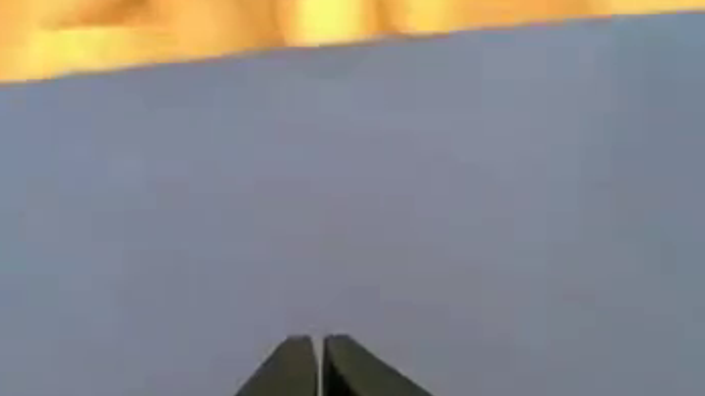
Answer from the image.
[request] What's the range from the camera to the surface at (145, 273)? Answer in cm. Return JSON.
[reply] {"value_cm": 17.0}
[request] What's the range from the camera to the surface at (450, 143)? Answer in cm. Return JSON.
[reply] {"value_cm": 18.8}
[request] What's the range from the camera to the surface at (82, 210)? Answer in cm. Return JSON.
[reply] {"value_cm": 17.5}
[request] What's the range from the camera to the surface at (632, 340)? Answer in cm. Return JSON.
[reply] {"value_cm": 17.3}
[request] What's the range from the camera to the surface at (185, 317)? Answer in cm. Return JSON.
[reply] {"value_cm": 16.7}
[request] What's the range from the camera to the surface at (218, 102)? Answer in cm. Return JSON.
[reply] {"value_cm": 18.9}
